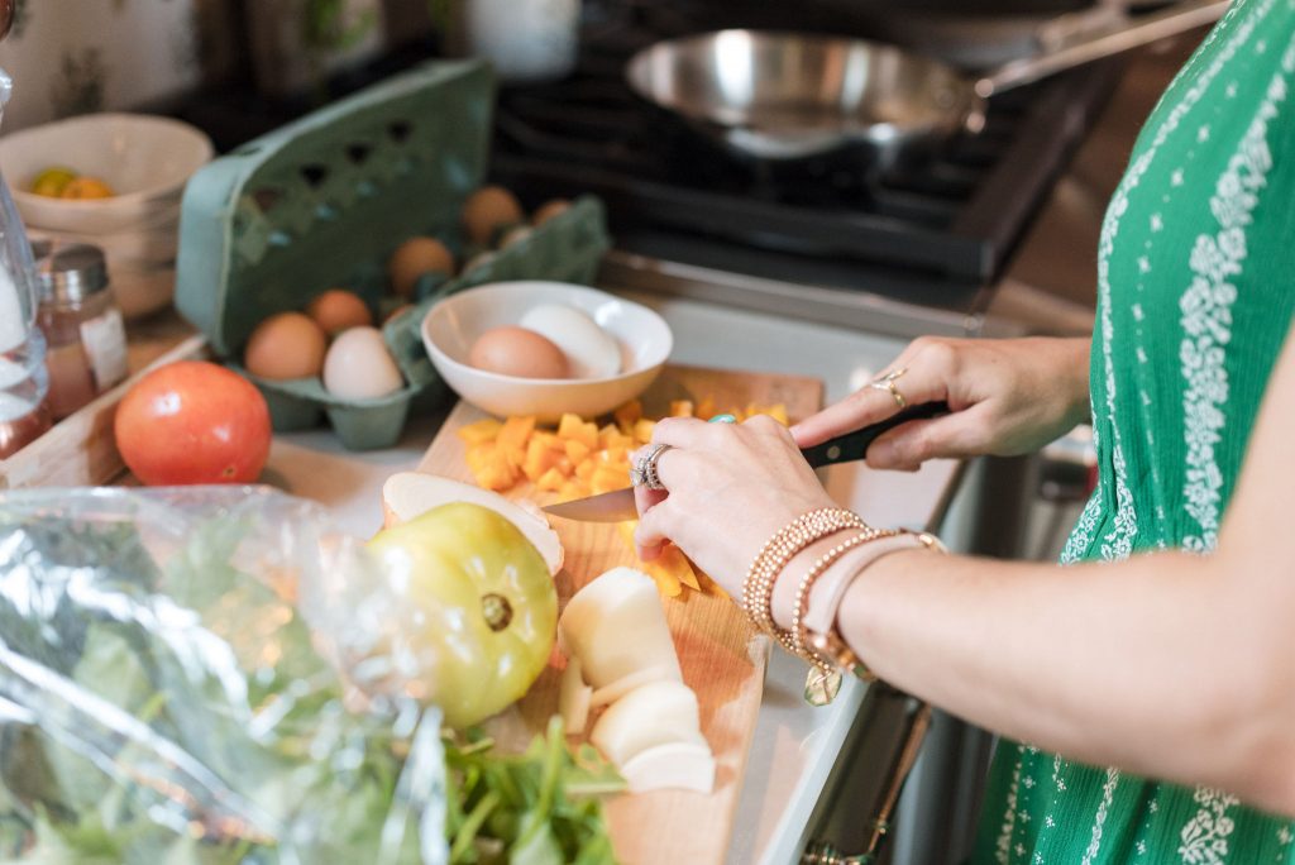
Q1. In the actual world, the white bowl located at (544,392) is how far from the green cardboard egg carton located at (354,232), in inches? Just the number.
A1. 8.4

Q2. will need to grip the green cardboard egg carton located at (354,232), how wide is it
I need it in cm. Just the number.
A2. 25.1

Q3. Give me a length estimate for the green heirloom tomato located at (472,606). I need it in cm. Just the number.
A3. 9.2

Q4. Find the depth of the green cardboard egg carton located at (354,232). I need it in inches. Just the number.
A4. 49.0

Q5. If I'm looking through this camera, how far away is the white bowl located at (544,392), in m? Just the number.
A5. 1.108

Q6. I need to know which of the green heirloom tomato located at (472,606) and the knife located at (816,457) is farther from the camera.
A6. knife

